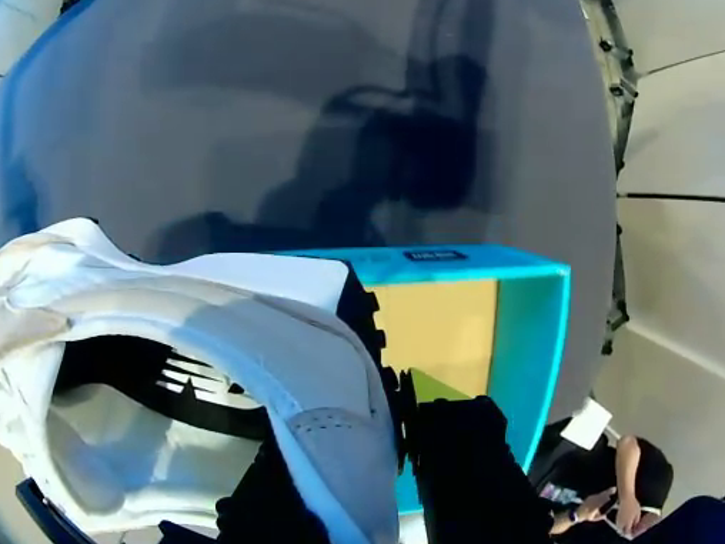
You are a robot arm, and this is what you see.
* **the point at (277,164) distance from lens:** 33cm
* **the point at (507,410) distance from lens:** 34cm
* **the point at (471,149) distance from lens:** 33cm
* **the point at (454,0) distance from lens:** 28cm
* **the point at (558,244) distance from lens:** 36cm
* **the point at (381,326) distance from lens:** 37cm
